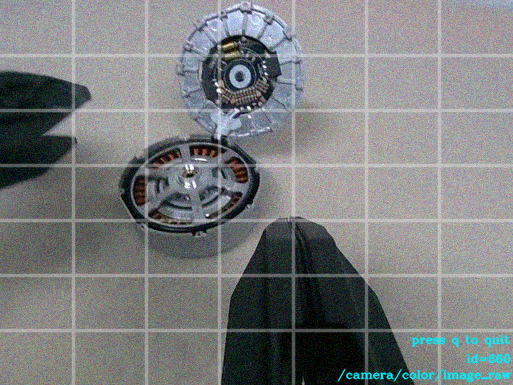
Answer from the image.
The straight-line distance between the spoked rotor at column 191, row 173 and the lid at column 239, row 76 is 7.7 centimeters.
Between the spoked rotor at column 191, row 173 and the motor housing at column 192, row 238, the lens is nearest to the motor housing.
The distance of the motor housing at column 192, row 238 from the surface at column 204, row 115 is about 9.7 centimeters.
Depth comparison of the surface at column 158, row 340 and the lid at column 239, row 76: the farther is the lid at column 239, row 76.
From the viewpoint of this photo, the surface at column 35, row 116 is 15.4 centimeters away.
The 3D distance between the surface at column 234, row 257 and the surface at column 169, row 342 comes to 6.1 centimeters.
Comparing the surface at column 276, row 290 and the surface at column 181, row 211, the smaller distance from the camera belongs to the surface at column 276, row 290.
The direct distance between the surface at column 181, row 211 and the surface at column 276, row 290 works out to 13.8 centimeters.
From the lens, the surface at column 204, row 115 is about 23.3 centimeters away.
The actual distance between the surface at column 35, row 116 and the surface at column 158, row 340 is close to 12.9 centimeters.
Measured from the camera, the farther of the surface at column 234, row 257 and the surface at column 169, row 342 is the surface at column 234, row 257.
